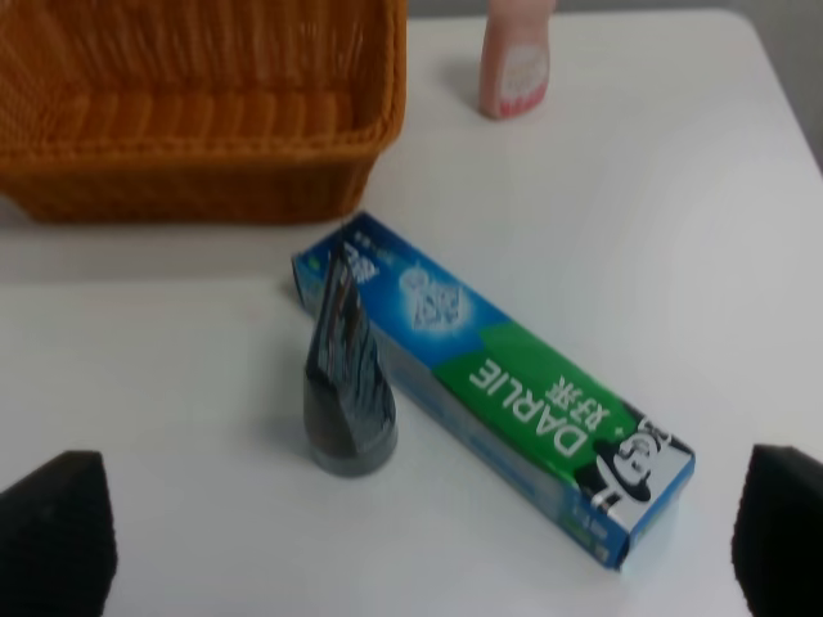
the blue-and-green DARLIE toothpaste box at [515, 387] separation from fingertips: 11 in.
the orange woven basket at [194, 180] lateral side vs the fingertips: Left.
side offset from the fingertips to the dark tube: Left 1 in.
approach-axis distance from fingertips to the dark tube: 8 in.
